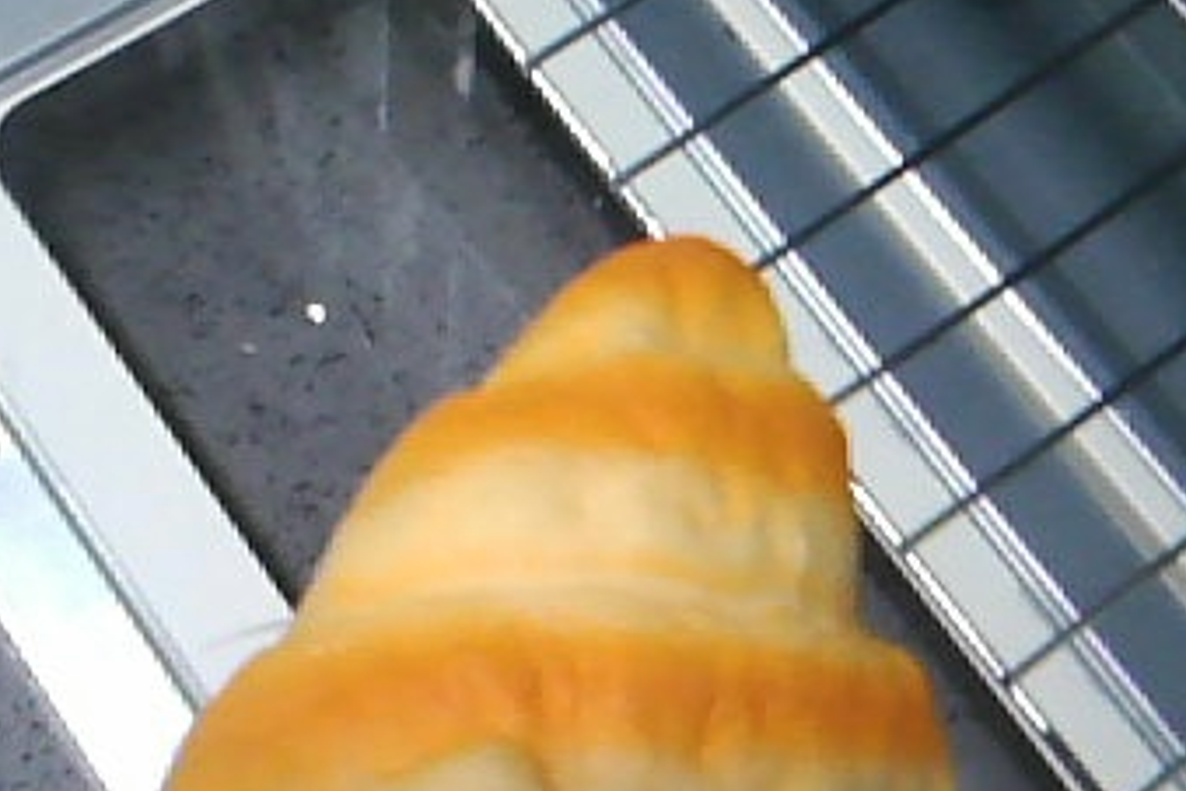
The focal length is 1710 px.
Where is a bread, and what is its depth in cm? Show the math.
Position in the image: (575, 659)
Edges: (185, 744), (951, 779)
Span in pixels = √((951 − 185)² + (779 − 744)²) = 767 px
Actual span ≈ 5.8 cm
Distance from the camera = focal length × actual span / span in pixels = 1710 × 5.8 / 767 = 12.9 cm
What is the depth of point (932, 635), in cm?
31.7
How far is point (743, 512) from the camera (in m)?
0.132
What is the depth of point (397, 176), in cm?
33.8
